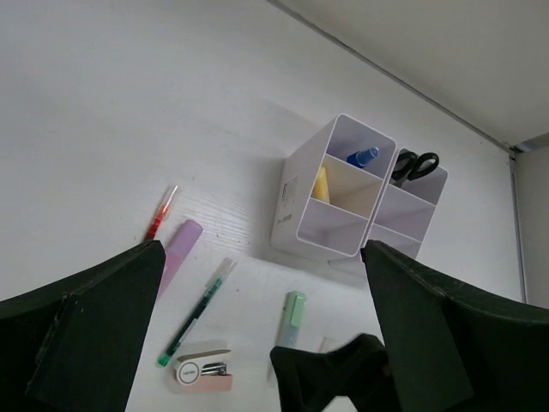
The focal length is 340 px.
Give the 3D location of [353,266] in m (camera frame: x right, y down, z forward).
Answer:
(0.107, 0.077, 0.465)

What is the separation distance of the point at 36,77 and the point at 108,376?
39.9cm

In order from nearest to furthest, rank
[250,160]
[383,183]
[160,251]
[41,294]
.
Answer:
[41,294] → [160,251] → [383,183] → [250,160]

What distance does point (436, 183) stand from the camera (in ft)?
1.556

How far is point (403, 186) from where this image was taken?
0.508 metres

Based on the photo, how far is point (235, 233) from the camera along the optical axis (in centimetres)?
43.8

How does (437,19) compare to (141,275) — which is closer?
(141,275)

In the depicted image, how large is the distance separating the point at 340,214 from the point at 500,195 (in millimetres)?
564

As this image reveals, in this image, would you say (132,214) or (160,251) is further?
(132,214)

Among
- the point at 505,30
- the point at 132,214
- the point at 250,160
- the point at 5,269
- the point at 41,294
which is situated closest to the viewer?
the point at 41,294

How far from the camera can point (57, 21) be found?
0.397 m

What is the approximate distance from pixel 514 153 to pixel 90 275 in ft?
3.441

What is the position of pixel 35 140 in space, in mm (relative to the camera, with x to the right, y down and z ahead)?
(-259, -76, 356)

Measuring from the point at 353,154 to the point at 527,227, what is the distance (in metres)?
0.657

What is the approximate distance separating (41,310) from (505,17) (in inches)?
28.64

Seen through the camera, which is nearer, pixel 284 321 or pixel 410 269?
pixel 410 269

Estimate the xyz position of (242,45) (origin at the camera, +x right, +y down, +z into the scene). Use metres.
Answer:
(-0.054, -0.257, 0.521)

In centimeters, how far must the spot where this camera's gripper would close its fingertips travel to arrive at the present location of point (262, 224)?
31.1

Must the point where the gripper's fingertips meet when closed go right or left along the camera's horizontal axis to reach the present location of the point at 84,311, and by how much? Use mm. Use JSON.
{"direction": "left", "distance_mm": 46}

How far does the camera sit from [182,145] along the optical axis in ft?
1.423

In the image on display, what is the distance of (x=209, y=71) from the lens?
0.481 meters

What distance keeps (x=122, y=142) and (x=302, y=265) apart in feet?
0.927

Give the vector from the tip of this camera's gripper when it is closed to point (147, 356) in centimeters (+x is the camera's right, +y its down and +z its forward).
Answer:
(-13.3, 13.9, 20.6)

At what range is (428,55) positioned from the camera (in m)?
0.645

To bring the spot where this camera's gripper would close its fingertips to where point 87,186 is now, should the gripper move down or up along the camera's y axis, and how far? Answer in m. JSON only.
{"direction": "up", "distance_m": 0.043}

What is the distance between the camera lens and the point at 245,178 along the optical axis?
0.465 m

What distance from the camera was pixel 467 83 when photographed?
2.274ft
